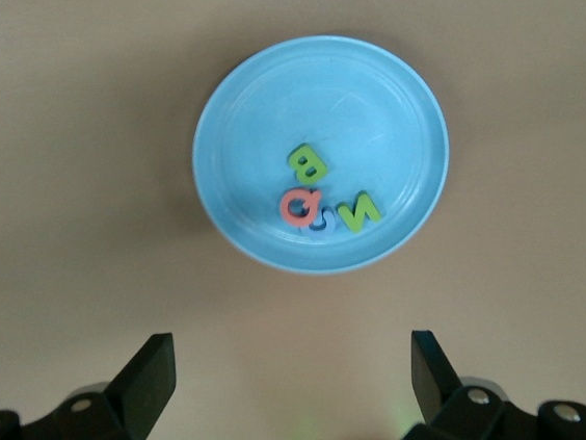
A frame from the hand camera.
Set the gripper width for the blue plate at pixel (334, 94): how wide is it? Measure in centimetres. 19
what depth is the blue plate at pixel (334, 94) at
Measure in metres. 0.31
